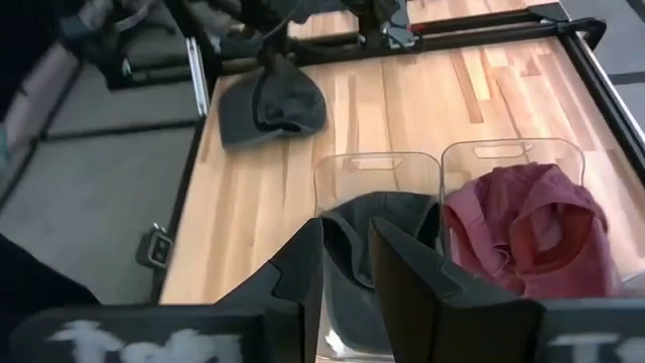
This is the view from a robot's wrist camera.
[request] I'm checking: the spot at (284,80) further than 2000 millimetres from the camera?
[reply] No
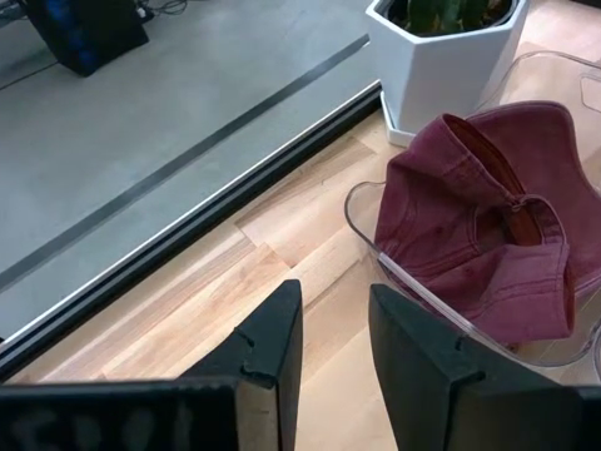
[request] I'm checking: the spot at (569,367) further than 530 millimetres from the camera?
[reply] No
